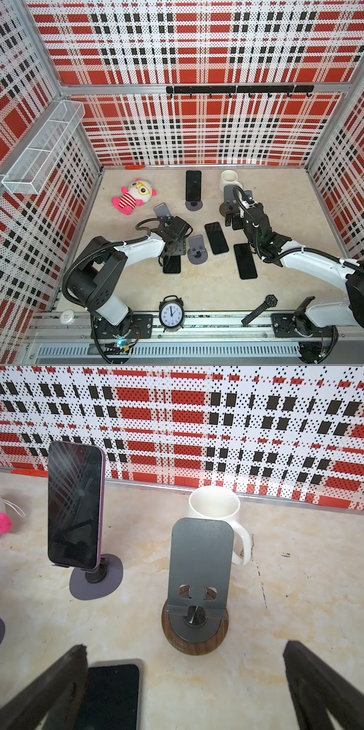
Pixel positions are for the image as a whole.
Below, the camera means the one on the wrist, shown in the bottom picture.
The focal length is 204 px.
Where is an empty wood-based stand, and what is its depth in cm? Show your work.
Location: (195, 587)
Opposite edges: (191, 655), (203, 519)
Span in the image = sqrt((203 - 191)^2 + (655 - 519)^2) = 137 px
True span ≈ 16.1 cm
Distance = focal length * true span / span in the image = 204 * 16.1 / 137 = 24.0 cm
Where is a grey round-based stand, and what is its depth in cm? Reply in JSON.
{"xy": [96, 583], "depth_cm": 32.2}
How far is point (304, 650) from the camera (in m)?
0.087
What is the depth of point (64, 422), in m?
0.485
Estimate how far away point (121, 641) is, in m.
0.268
